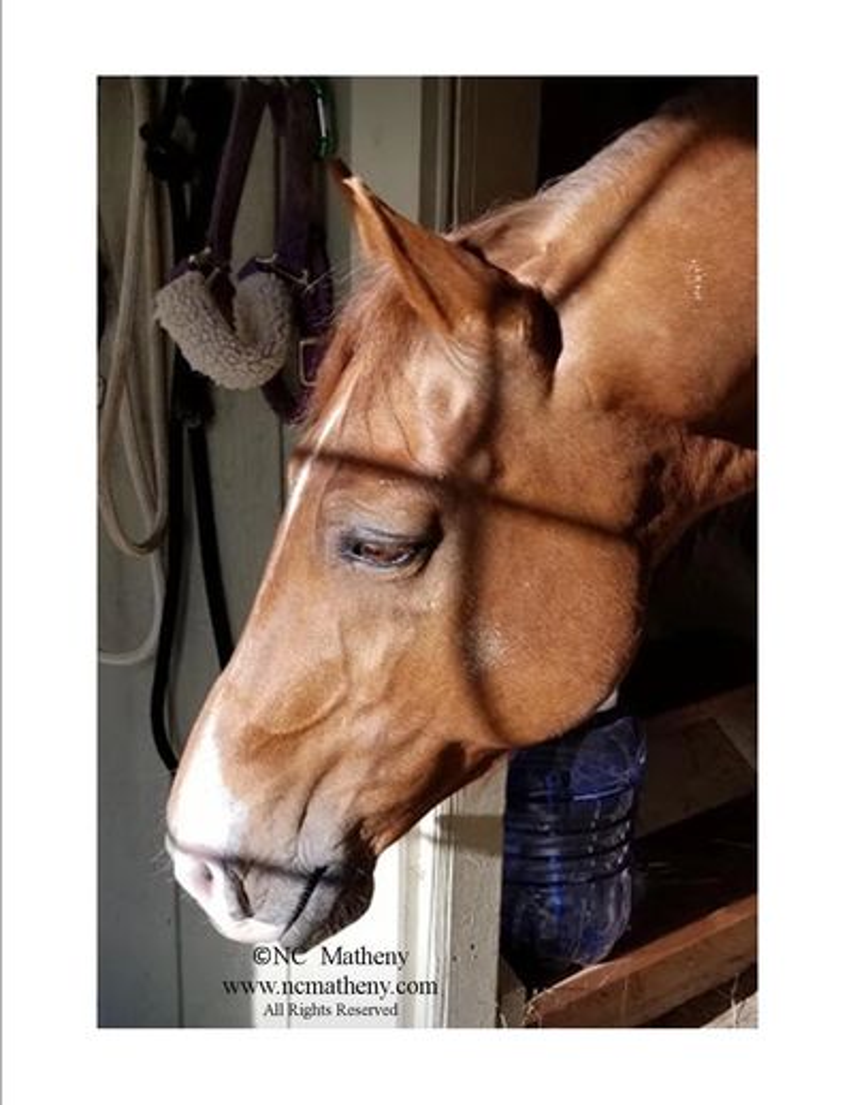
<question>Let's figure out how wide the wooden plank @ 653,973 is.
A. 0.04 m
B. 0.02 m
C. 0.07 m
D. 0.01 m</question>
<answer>C. 0.07 m</answer>
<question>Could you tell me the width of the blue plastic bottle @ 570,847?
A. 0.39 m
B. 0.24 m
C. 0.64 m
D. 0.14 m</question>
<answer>D. 0.14 m</answer>
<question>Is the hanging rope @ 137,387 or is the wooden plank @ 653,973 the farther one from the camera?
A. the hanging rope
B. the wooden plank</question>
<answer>B. the wooden plank</answer>
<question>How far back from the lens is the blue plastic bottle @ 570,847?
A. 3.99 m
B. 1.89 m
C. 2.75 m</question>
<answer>B. 1.89 m</answer>
